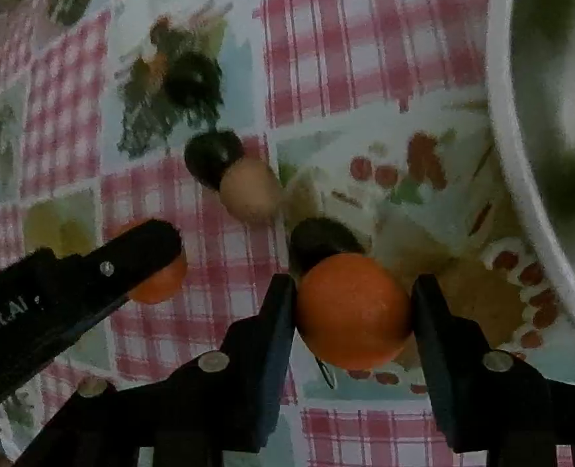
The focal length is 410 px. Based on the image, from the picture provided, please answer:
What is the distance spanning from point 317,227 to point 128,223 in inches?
4.88

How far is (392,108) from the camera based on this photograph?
0.491 feet

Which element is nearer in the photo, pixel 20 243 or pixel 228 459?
pixel 228 459

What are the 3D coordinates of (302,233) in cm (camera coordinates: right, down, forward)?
(0.5, 0.0, 15.2)

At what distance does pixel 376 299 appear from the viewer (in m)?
0.106

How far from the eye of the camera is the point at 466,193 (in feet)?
0.452

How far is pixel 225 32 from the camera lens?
18.8 centimetres

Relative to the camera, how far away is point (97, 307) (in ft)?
0.389

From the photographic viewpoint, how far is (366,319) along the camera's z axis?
4.13 inches

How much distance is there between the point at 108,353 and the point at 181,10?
21.0 centimetres

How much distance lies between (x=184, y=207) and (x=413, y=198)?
11.2cm

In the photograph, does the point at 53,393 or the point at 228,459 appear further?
the point at 53,393

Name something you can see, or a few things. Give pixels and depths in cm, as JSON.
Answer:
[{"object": "steel tray", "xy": [510, 151], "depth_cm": 10.2}]

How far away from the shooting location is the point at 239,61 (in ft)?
0.602

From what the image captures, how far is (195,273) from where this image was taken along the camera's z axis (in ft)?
0.642

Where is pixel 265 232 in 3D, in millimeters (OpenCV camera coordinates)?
(-10, 0, 177)

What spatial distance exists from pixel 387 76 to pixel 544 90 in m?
0.063

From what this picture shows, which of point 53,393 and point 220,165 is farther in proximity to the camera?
point 53,393
